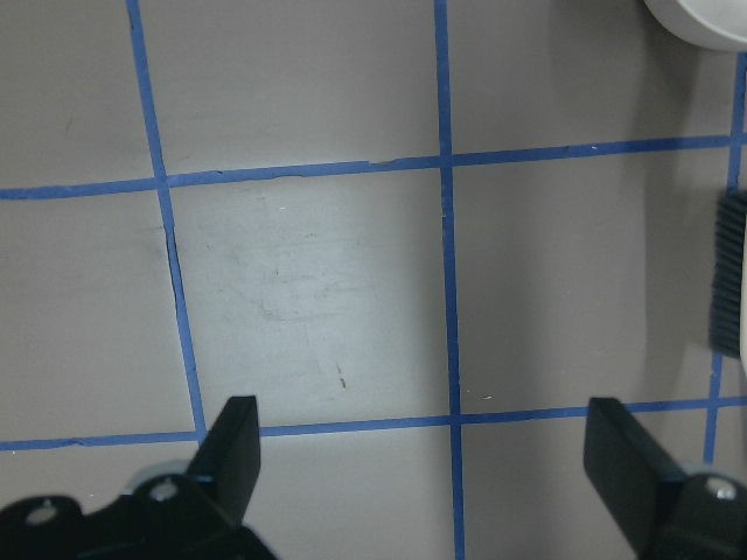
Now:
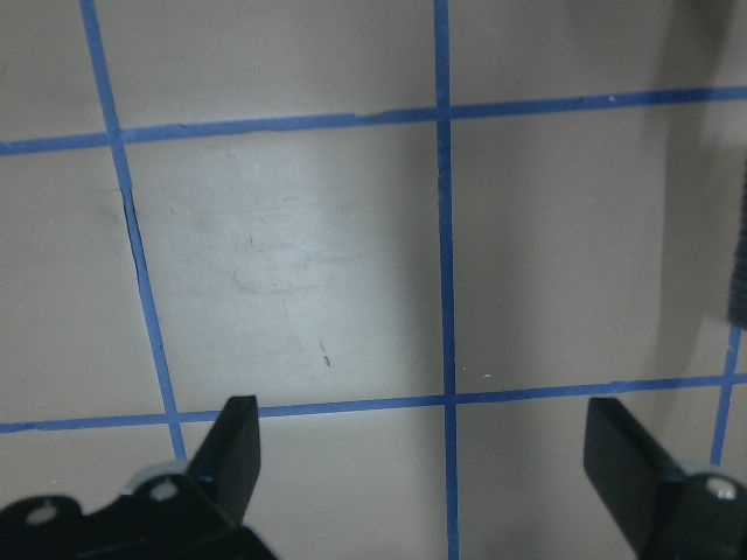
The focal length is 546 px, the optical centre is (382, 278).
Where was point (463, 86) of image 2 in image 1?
[463, 138]
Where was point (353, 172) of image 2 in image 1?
[367, 212]
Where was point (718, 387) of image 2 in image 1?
[704, 410]
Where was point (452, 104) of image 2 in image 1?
[453, 153]
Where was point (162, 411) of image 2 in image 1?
[193, 428]
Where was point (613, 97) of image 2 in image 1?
[595, 146]
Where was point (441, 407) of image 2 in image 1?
[448, 427]
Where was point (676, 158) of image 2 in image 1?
[654, 199]
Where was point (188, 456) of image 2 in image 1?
hidden
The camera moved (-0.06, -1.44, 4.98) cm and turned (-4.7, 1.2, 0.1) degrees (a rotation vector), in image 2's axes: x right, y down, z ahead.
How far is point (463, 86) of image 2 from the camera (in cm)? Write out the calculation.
Same point in image 1: (463, 138)
Lens distortion: small
Corrected for the turn = (463, 138) rotated by (4.7, -1.2, -0.1) degrees = (453, 89)
Disparity in x = 453 - 463 = -10 px
Pixels from centre = 453 - 382 = 71 px
Depth = (focal length * move right - pixels from centre * move ahead) / disparity = (546 * (-0.06) - 71 * 4.98) / (-10) = (-32.76 - 353.58) / (-10) = -386.34 / (-10) = 38.6 cm
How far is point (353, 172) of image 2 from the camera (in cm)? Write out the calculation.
Same point in image 1: (367, 212)
Lens distortion: small
Corrected for the turn = (367, 212) rotated by (4.7, -1.2, -0.1) degrees = (355, 166)
Disparity in y = 166 - 172 = -6 px, too small to triangulate
Estimated depth ≈ 40.7 cm
